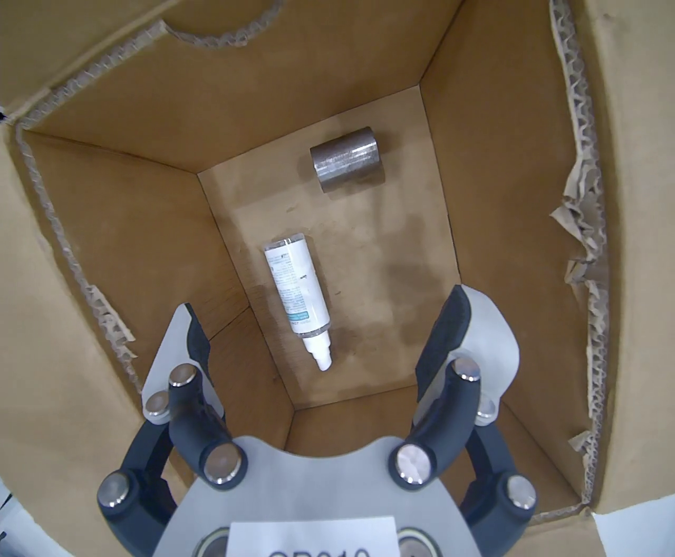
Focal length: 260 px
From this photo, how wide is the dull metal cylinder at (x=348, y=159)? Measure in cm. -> 3.5
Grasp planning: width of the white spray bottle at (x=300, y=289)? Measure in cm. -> 3.8
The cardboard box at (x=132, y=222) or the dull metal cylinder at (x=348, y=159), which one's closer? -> cardboard box
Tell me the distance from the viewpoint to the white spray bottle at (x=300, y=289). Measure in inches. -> 9.1
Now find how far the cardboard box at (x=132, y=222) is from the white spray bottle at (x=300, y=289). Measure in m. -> 0.132
